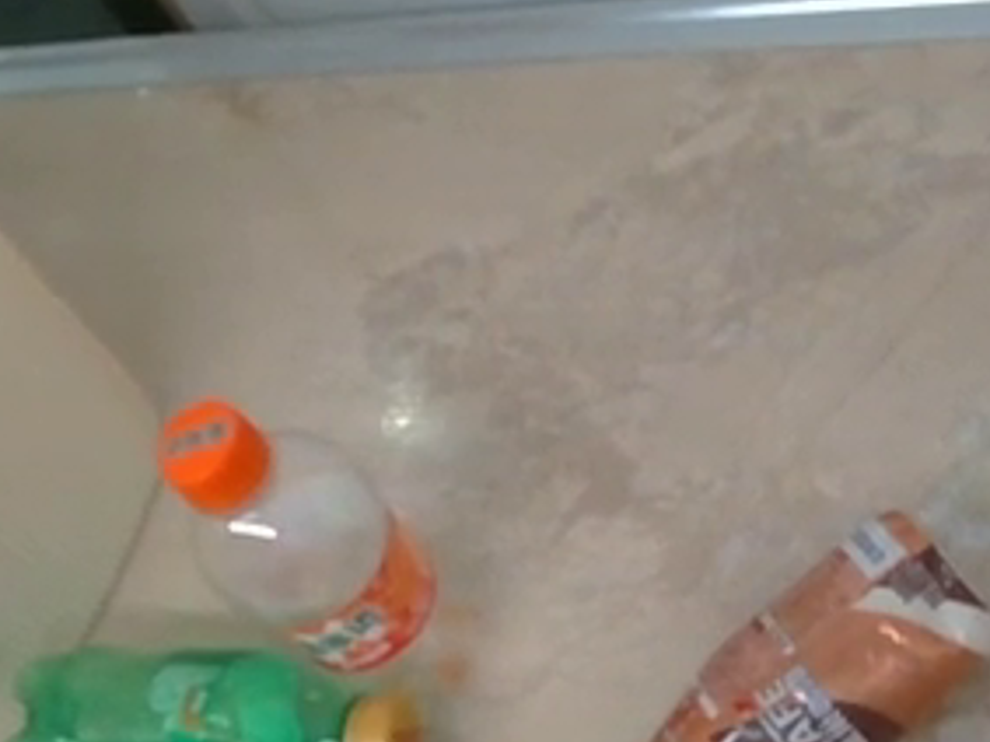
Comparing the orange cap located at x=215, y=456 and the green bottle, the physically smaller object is the orange cap.
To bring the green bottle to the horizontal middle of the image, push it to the right.
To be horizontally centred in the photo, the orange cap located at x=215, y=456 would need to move right.
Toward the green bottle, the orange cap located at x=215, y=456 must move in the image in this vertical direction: down.
